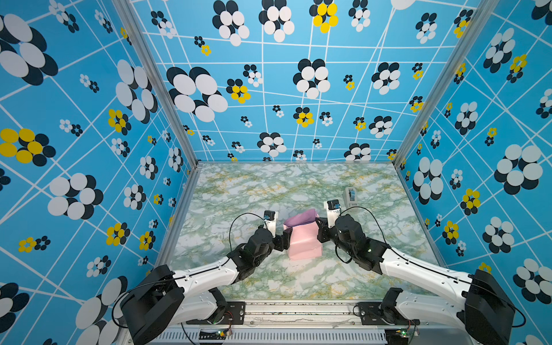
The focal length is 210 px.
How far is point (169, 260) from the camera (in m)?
0.89
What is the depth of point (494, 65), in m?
0.69
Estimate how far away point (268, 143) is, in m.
1.18
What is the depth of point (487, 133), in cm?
71.6
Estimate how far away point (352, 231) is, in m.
0.58
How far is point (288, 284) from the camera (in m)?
0.82
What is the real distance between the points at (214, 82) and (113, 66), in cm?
34.5
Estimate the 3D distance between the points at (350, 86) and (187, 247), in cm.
100.4
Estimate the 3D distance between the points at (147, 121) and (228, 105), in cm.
34.7
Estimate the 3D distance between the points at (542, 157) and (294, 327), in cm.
87.9
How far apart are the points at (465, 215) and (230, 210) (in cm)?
97.7
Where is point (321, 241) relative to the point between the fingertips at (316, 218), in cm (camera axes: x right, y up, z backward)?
0.4, -5.9, 9.5
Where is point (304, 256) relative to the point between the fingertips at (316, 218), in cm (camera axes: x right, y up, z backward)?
-3.8, -16.4, -5.5
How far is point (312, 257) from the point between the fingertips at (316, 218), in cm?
18.4
